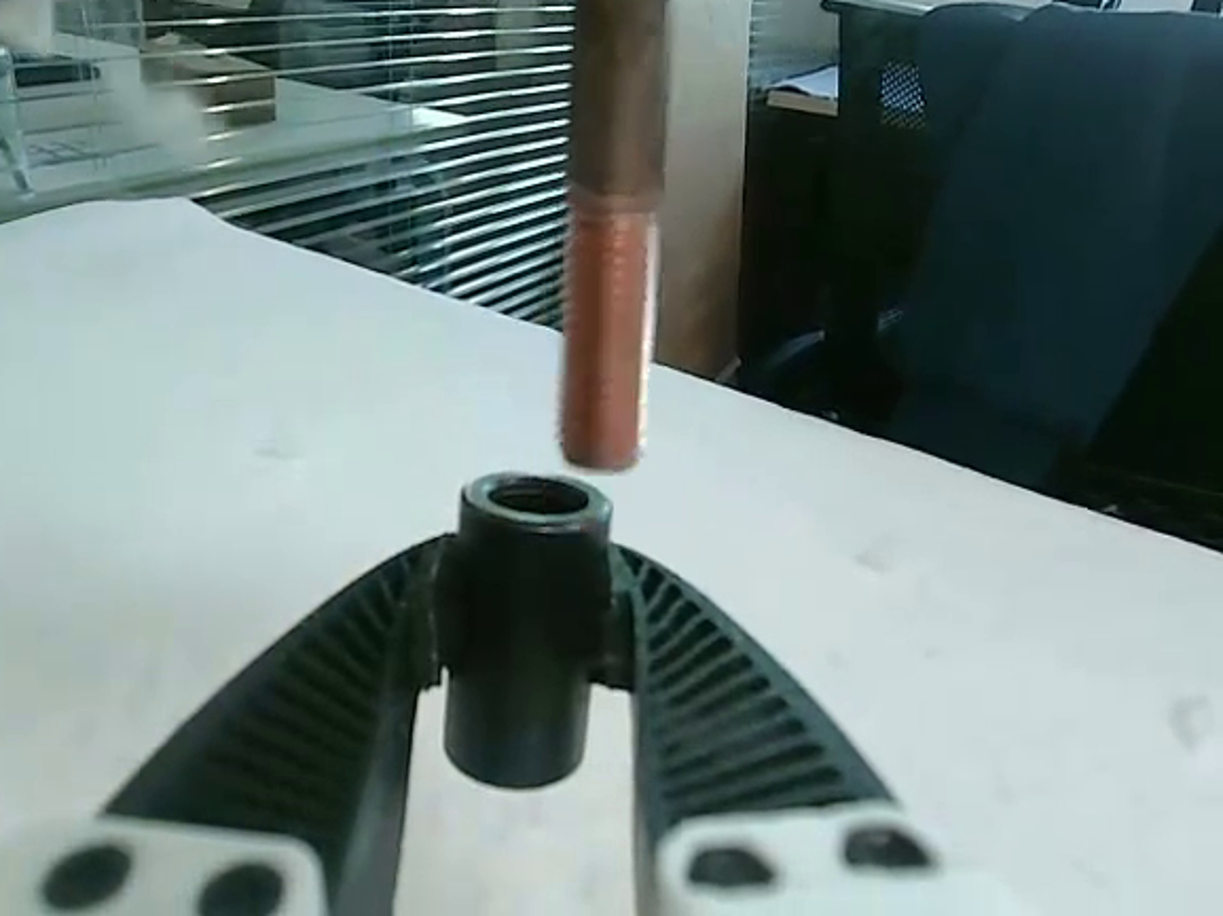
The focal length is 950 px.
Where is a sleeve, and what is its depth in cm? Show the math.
Location: (525, 644)
Edges: (525, 474), (525, 788)
Span in pixels = 788 - 474 = 314 px
Actual span ≈ 4.3 cm
Depth = focal length × actual span / span in pixels = 950 × 4.3 / 314 = 13.0 cm
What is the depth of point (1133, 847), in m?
0.266
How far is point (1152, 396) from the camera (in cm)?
64.7
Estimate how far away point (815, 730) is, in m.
0.095
